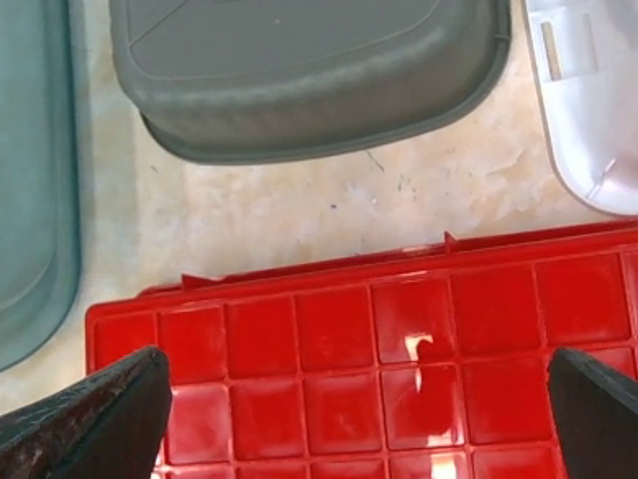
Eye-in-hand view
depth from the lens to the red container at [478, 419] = 28 centimeters
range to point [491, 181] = 38 centimeters
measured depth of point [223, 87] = 38 centimeters
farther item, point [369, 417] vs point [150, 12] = Point [150, 12]
